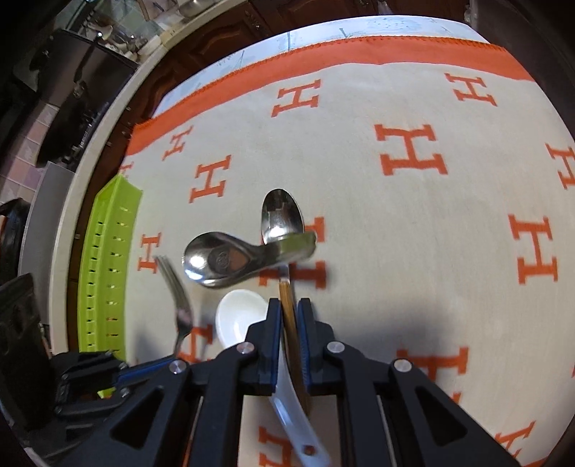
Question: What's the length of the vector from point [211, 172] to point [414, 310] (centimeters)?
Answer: 20.0 centimeters

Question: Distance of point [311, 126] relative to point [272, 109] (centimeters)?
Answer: 5.5 centimeters

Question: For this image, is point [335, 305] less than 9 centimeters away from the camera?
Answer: Nope

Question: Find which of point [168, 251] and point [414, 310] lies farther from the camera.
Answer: Point [168, 251]

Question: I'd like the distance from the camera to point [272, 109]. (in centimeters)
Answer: 18.4 centimeters

